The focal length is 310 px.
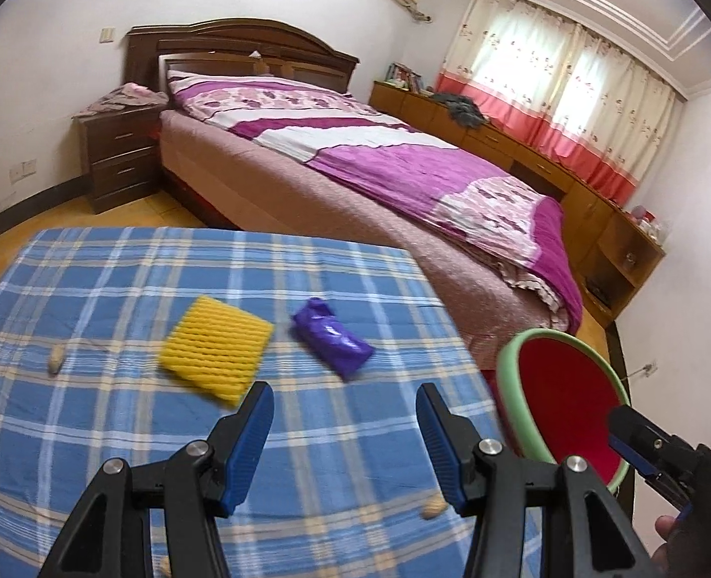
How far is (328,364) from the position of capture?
0.856 feet

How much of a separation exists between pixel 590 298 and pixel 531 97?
2.09m

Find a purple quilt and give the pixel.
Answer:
[393, 158]

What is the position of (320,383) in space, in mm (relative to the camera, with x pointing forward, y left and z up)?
(243, 28, -78)

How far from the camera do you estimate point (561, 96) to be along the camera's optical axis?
2.09 meters

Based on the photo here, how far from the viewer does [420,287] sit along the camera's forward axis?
39.7 cm

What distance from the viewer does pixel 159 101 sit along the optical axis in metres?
1.13

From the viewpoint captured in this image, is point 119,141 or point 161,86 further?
point 161,86

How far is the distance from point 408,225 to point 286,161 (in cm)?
45.8

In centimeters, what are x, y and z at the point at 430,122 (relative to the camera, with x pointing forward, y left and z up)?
(276.5, -76.6, 171.8)

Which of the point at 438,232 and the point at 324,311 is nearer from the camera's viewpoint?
the point at 324,311

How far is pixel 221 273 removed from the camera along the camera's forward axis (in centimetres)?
30.5

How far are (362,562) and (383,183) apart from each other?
0.85m

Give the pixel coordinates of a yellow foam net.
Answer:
(215, 351)

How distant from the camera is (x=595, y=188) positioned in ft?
7.50

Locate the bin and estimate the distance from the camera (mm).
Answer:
(568, 404), 373 mm

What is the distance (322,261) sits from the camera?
14.75 inches

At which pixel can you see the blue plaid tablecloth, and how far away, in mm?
(102, 289), 233 mm

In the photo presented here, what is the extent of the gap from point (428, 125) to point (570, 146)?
1.51 metres

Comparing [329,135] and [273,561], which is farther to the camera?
[329,135]

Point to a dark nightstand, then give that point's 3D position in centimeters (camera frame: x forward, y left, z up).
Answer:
(117, 148), at (105.5, 115.3, 71.6)

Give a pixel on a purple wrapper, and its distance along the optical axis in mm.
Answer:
(332,336), 259 mm

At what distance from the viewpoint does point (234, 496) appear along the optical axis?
6.3 cm
